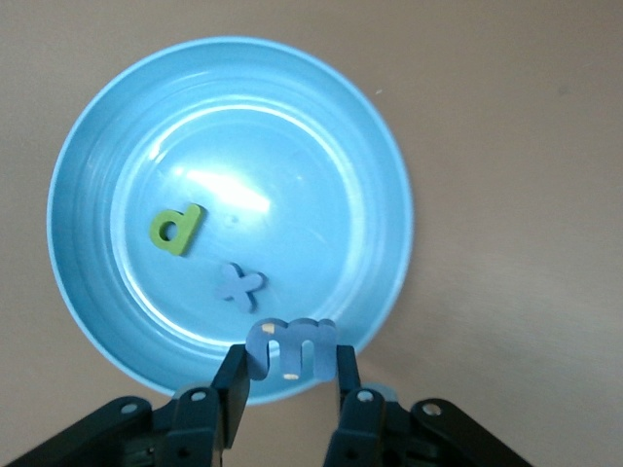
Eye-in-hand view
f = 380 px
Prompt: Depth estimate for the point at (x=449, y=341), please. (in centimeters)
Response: 22.5 cm

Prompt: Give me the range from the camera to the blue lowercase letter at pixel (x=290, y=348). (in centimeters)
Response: 14.6 cm

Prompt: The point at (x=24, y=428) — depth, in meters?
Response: 0.234 m

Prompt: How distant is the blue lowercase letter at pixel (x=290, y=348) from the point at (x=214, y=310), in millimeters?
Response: 91 mm

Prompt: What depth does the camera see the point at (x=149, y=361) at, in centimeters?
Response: 21.2 cm

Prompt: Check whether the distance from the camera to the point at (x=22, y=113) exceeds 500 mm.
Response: no

